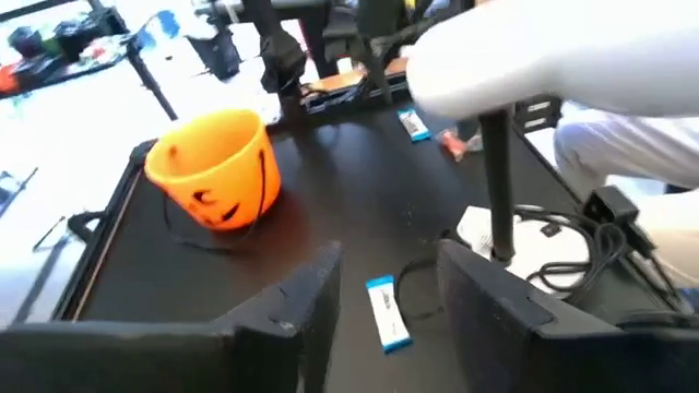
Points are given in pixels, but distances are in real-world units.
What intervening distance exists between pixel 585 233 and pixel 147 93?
12.264 feet

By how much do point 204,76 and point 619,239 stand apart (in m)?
3.49

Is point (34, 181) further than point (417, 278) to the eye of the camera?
Yes

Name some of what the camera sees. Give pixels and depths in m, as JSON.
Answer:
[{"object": "bar", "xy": [384, 312], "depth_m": 0.402}]

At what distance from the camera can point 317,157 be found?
0.65 meters

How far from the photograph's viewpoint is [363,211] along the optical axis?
1.755 feet

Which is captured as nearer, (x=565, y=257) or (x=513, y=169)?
(x=565, y=257)

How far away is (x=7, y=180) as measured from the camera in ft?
8.31

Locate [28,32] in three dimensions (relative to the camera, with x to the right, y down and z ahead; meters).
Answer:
(-1.688, -0.875, 1.829)

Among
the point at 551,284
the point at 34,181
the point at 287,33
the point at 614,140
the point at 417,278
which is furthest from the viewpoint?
the point at 34,181

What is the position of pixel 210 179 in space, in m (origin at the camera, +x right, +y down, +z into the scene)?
(-0.186, -0.027, 0.460)

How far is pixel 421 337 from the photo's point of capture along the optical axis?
0.39 m

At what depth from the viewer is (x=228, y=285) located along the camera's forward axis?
19.34 inches

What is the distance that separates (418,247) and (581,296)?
0.19 meters

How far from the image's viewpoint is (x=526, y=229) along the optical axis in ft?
1.34

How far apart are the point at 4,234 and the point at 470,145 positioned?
2870 millimetres

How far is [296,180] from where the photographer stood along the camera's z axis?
0.62m

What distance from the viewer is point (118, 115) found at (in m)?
3.08
